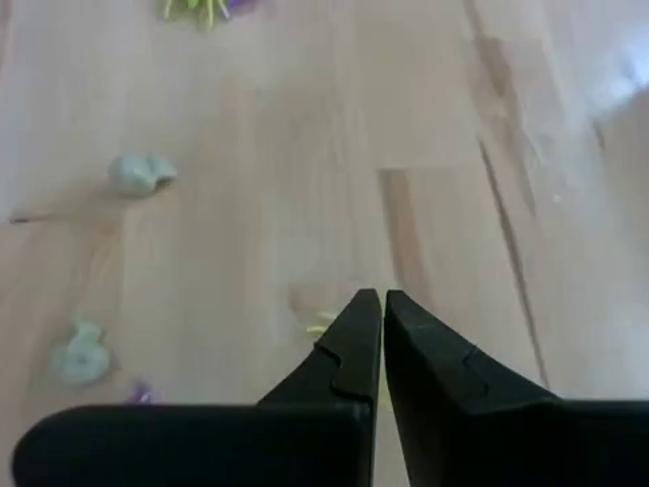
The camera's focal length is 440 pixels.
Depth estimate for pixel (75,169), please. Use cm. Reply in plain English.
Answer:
It's about 14.9 cm away.
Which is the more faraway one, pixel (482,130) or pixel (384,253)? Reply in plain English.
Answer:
That's pixel (482,130).
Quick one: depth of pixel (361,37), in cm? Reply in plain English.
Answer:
Estimated at 18.3 cm.
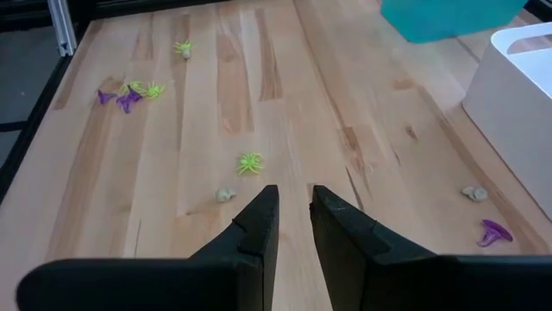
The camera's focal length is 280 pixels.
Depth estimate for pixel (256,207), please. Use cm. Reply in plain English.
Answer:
It's about 8.4 cm away.
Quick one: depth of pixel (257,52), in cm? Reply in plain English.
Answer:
Estimated at 41.8 cm.
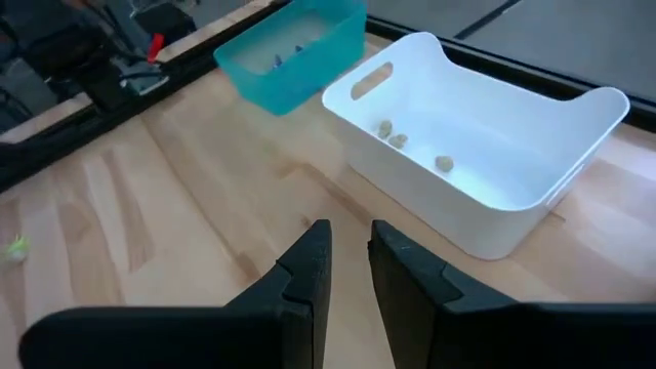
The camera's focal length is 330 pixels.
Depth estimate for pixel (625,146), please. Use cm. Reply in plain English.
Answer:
It's about 28.7 cm away.
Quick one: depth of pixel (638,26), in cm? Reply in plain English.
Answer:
Estimated at 144.3 cm.
